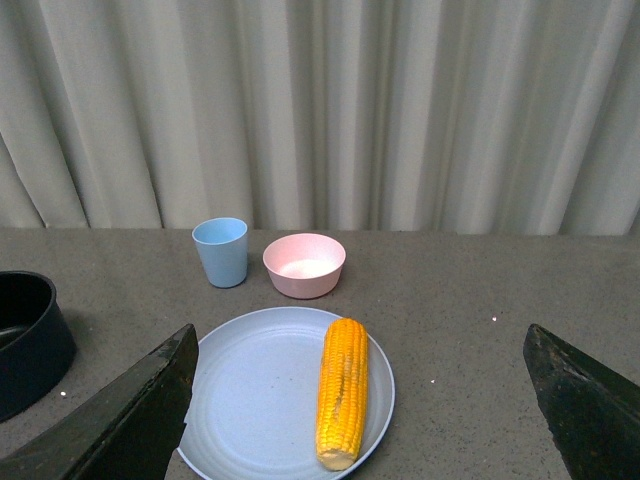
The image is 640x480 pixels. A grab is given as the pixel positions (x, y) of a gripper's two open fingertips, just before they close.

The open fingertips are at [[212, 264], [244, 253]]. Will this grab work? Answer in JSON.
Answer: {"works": false, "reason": "finger_hits_object"}

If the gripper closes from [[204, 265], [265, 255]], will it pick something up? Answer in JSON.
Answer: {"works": false, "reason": "slips"}

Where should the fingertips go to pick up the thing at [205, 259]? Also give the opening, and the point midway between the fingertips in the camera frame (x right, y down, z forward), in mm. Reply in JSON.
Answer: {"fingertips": [[195, 264], [254, 251]], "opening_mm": 85, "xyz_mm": [-135, 18, 567]}

